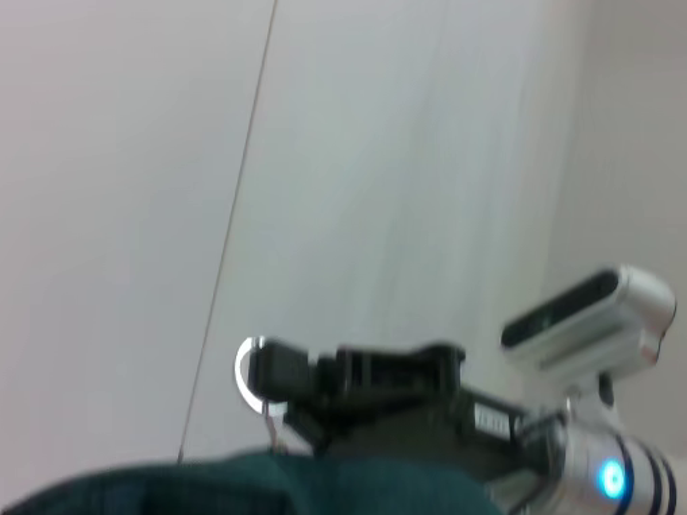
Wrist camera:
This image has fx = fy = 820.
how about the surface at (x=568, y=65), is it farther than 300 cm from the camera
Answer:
No.
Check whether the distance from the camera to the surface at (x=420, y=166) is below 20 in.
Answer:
No.
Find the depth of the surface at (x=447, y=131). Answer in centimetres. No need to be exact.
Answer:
103 cm.
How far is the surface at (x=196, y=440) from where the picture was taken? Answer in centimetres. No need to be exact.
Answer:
66 cm.
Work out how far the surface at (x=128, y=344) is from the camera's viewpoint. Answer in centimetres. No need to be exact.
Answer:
58 cm.
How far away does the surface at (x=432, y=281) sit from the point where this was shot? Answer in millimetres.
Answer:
1059 mm.
